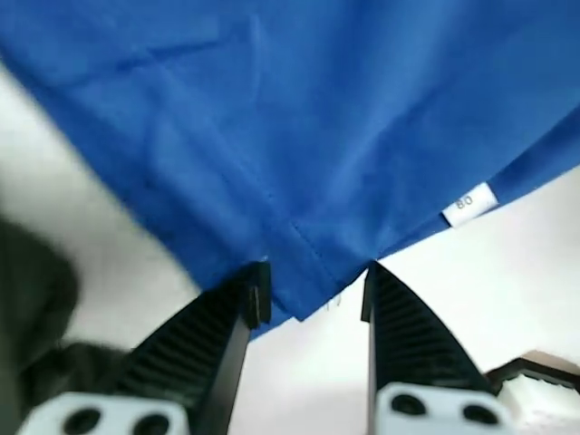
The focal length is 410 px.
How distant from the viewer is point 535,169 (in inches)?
4.93

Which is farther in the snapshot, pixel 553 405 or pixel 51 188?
pixel 553 405

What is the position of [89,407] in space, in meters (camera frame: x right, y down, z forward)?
(-0.035, 0.034, 0.073)

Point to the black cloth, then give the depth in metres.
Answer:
(27, 290), 0.109 metres

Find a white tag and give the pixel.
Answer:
[470,204]

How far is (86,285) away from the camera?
5.24 inches

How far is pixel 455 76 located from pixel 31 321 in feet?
0.437

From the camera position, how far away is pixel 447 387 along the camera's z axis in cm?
8.0

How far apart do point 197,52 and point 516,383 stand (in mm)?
203

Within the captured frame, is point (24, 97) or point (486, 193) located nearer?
point (24, 97)

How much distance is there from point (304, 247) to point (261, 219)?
0.056 feet

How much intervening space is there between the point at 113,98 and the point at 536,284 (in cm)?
16.6

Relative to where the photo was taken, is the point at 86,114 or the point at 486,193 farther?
the point at 486,193

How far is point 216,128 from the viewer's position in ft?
0.365

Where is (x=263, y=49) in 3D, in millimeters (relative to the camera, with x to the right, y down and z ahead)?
(-6, -42, 102)

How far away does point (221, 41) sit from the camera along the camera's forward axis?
0.100 m

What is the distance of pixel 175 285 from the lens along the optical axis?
5.45 inches

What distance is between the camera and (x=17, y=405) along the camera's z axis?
120 mm

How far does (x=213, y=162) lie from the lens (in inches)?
4.53
